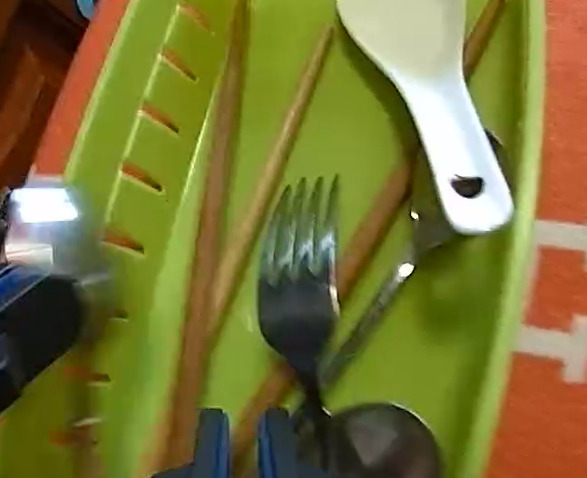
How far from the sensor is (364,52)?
159 millimetres

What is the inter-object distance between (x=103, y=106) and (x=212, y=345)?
7.7cm

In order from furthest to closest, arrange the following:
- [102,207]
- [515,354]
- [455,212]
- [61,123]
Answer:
[61,123] > [102,207] > [515,354] > [455,212]

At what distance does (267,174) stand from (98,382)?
0.081 m

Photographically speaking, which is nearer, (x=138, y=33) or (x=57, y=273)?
(x=57, y=273)

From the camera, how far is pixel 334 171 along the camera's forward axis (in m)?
0.164

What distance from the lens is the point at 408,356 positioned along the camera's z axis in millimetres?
139

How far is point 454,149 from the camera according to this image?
0.379 feet

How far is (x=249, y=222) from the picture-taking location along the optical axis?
167 mm

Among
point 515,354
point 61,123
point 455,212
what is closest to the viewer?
point 455,212

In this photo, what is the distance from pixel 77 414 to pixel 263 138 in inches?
4.06

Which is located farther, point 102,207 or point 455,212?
point 102,207

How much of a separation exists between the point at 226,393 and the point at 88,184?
0.072 m

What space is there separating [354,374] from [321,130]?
74mm

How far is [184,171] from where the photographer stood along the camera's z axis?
7.12 inches

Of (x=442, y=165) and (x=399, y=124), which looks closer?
(x=442, y=165)

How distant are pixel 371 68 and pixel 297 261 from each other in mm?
72

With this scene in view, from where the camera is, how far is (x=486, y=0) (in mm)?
160

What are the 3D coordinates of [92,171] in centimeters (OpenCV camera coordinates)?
(-5.6, -2.0, 14.8)

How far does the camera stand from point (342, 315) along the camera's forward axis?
14.9 centimetres

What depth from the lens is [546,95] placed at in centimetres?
14.7

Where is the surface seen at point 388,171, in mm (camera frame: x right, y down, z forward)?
(27, -19, 157)

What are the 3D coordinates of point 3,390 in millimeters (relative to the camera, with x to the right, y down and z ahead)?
(-55, 29, 93)
